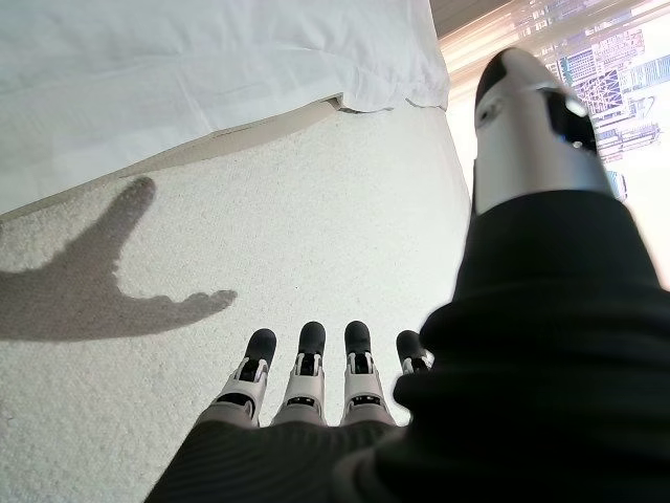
Along the camera's viewing axis, the point at (179, 434) is 0.21 m out.
The point at (626, 25) has a depth from the camera of 1.45 m.
The distance between the camera and the point at (584, 44) comes out to 1.55 m.
Along the camera's viewing axis, the point at (245, 379) is 0.13 m out.
The range from the camera to the point at (650, 15) is 1.39 m.
The distance separating the point at (582, 70) and the point at (648, 47) is roughly 0.26 m.
The point at (648, 47) is at a depth of 1.43 m.
The estimated depth of the point at (582, 70) from the camera is 1.59 m.
